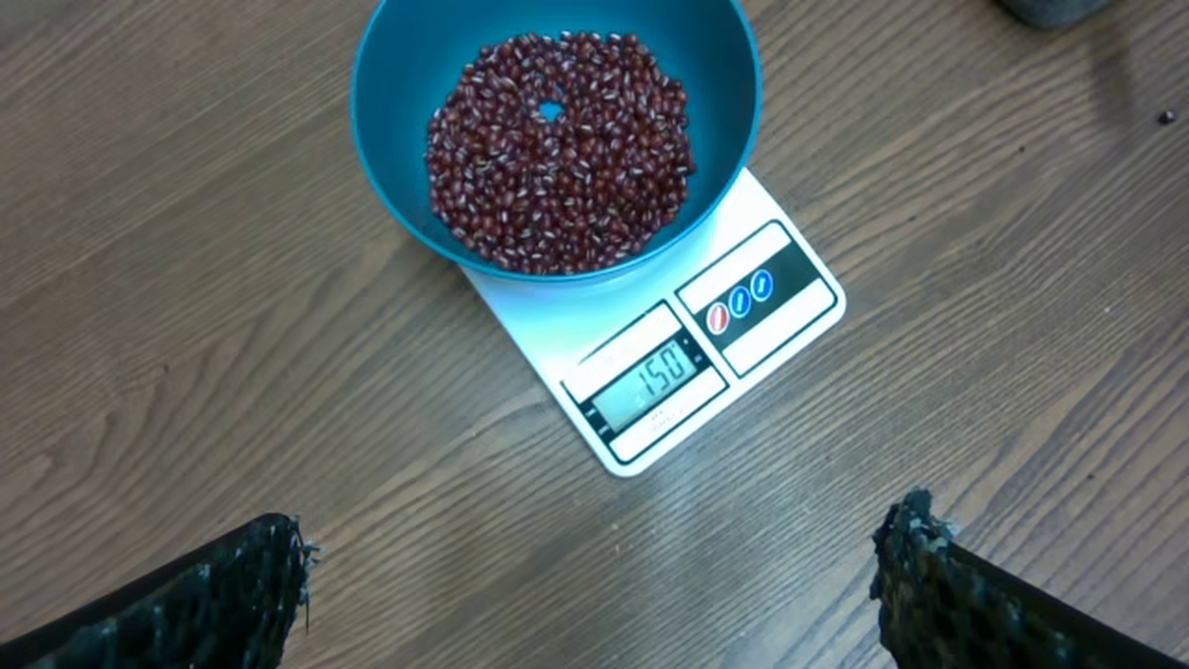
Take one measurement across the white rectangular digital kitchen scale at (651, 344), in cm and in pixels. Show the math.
Actual size ≈ 15.1 cm
Edges: (543, 378), (779, 207)
Size in pixels = √((779 − 543)² + (378 − 207)²) = 291 px
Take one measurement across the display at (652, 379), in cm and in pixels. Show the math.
Actual size ≈ 5.2 cm
Edges: (602, 416), (686, 355)
Size in pixels = √((686 − 602)² + (416 − 355)²) = 104 px
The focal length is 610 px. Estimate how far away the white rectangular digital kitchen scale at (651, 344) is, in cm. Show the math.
Depth = focal length × actual size / size in pixels = 610 × 15.1 / 291 = 31.7 cm
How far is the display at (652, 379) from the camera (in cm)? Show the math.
Depth = focal length × actual size / size in pixels = 610 × 5.2 / 104 = 30.5 cm
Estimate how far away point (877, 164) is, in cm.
34.2
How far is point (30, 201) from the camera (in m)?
0.35
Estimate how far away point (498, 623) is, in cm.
29.9
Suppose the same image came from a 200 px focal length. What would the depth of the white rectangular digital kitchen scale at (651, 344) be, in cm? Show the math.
Depth = focal length × actual size / size in pixels = 200 × 15.1 / 291 = 10.4 cm
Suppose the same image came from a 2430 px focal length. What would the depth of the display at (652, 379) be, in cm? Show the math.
Depth = focal length × actual size / size in pixels = 2430 × 5.2 / 104 = 121.5 cm
